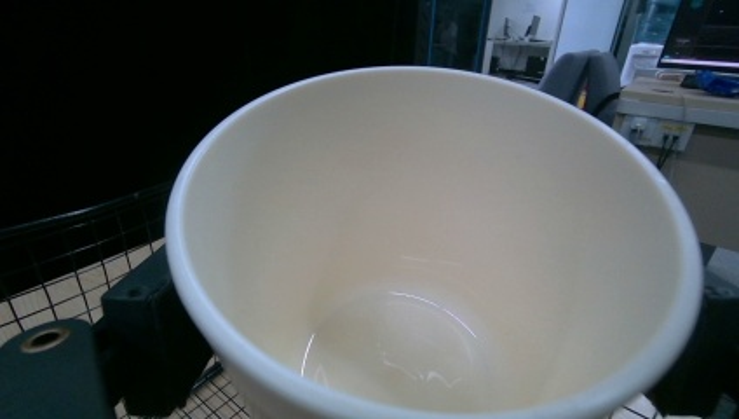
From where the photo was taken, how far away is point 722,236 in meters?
1.157

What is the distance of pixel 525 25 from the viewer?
12.961 ft

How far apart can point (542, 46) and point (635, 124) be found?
3258 mm

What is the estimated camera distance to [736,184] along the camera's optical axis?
3.605 ft

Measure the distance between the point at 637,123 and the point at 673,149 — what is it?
0.129m

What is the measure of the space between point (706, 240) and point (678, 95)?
0.461 meters

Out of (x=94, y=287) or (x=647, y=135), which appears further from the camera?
(x=647, y=135)

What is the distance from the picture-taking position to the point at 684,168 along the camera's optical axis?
3.775ft

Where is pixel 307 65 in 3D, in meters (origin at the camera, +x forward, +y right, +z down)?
(1.041, -0.168, -0.395)

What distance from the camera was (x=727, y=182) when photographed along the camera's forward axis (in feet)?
3.630

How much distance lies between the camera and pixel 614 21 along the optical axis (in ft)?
12.062

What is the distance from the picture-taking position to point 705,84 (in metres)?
1.168

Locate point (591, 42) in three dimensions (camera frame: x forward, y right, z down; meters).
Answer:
(3.792, 2.248, -1.676)

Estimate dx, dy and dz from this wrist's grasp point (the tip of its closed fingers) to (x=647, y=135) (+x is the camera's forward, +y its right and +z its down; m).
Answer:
(1.059, 0.859, -0.236)

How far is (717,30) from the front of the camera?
4.485ft

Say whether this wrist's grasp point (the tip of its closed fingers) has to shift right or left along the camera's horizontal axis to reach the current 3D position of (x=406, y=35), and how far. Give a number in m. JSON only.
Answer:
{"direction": "right", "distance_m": 0.115}

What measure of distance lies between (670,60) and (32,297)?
6.441ft

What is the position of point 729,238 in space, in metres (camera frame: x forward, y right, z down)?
(1.150, 1.101, 0.089)

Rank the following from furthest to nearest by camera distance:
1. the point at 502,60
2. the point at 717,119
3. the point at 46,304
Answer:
the point at 502,60, the point at 717,119, the point at 46,304

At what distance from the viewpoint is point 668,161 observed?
45.87 inches

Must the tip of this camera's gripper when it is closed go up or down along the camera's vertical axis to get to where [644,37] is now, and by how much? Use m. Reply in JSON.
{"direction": "up", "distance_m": 1.711}

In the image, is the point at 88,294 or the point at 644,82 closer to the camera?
the point at 88,294

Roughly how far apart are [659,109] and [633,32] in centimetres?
348.2

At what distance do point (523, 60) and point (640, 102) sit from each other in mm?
3273

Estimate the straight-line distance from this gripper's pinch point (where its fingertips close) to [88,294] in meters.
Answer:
0.420

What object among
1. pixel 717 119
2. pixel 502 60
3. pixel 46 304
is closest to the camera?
pixel 46 304

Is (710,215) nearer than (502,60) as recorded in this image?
Yes
